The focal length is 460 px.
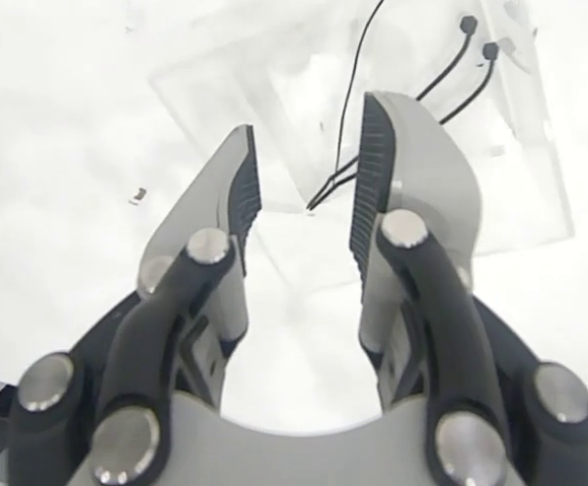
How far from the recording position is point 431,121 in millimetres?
97

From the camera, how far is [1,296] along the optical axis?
26.7 cm

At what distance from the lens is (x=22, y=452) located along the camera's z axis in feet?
0.239

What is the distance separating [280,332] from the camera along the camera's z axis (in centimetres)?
25.8

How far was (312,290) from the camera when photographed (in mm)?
232

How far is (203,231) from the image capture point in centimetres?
9.0

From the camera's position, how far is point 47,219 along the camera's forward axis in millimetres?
218

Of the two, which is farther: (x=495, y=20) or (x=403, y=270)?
(x=495, y=20)

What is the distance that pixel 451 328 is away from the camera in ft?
0.246

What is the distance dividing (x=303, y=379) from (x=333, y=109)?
179mm

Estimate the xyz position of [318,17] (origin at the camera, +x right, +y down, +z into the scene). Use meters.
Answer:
(0.008, -0.073, 0.134)

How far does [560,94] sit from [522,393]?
4.49 inches

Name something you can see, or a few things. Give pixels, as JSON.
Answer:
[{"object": "clear plastic box", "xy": [526, 195]}]

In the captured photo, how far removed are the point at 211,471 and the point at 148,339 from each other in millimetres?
21

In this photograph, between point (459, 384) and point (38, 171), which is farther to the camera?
point (38, 171)

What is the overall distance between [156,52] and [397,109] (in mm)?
95

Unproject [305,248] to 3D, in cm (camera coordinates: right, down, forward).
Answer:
(0.6, -0.1, 21.0)

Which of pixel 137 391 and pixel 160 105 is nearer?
pixel 137 391
